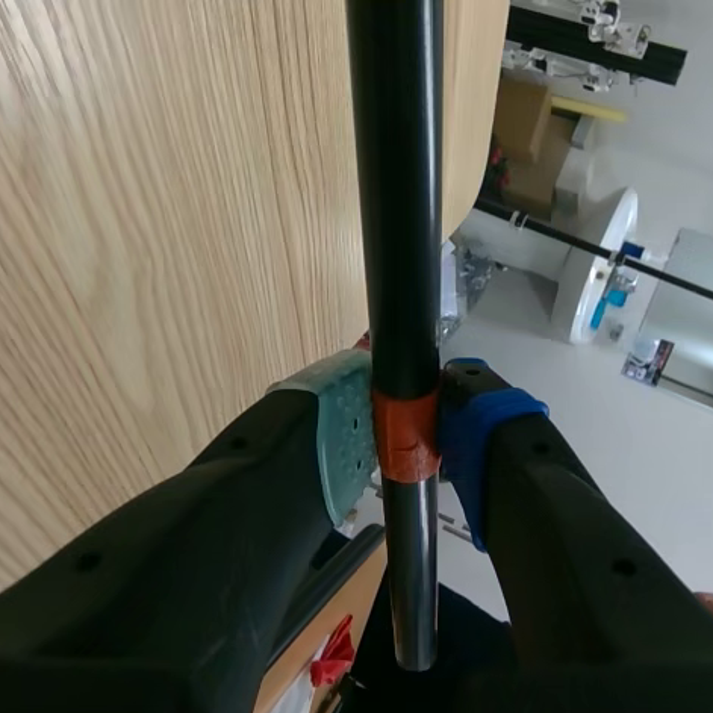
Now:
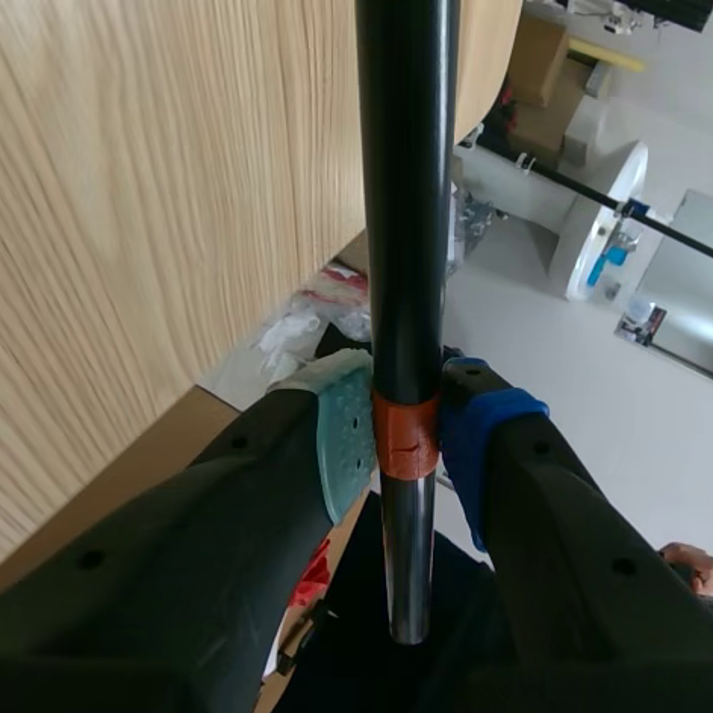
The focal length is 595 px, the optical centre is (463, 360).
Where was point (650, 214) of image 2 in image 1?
[645, 256]
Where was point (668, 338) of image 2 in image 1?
[678, 370]
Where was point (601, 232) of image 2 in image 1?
[599, 276]
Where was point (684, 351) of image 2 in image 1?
[697, 382]
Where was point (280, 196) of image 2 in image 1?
[288, 325]
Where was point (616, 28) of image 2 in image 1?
[595, 86]
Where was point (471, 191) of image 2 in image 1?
[470, 247]
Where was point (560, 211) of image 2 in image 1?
[557, 259]
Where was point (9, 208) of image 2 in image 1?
[71, 390]
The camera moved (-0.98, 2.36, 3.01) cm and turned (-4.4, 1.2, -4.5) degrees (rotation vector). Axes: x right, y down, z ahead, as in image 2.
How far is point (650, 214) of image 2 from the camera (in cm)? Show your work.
In image 1: (645, 256)
Lens distortion: small
Without the rotation = (645, 256) rotated by (4.4, -1.2, 4.5) degrees = (644, 223)
Disparity in y = 223 - 214 = 9 px, too small to triangulate
Depth ≈ 214.0 cm
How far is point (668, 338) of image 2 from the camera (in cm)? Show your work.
In image 1: (678, 370)
Lens distortion: small
Without the rotation = (678, 370) rotated by (4.4, -1.2, 4.5) degrees = (664, 341)
Disparity in x = 664 - 668 = -4 px, too small to triangulate
Depth ≈ 215.5 cm
